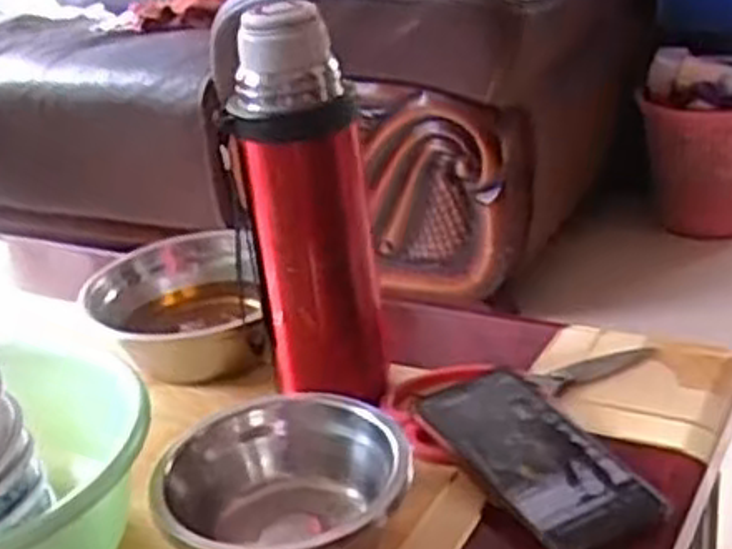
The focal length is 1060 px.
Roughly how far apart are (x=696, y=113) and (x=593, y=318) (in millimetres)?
425

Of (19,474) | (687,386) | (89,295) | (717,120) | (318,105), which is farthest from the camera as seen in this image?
(717,120)

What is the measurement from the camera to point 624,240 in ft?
6.706

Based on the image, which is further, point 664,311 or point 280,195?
point 664,311

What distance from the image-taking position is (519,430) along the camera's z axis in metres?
0.637

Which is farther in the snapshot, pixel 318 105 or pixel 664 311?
pixel 664 311

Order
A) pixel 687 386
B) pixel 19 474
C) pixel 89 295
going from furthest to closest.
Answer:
pixel 89 295 > pixel 687 386 > pixel 19 474

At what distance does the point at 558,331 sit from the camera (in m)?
0.761

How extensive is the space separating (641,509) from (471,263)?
1.226 m

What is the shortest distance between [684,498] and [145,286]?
0.437 metres

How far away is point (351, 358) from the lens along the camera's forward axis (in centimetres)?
72.5

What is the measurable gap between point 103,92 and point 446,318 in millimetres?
1444

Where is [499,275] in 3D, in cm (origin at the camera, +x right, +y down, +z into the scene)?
(21.4, 0.1, 169.1)

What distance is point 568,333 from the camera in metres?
0.753

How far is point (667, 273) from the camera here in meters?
2.016

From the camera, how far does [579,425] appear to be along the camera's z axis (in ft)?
2.167

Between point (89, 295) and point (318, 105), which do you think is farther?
point (89, 295)

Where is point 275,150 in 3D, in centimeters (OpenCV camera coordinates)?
(-5.3, -7.3, 62.1)

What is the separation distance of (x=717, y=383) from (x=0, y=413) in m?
0.443

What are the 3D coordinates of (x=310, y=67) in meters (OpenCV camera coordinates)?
(-0.032, -0.120, 0.614)

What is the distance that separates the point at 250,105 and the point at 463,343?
10.04 inches

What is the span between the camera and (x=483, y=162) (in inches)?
65.03

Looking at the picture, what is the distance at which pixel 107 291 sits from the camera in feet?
2.619
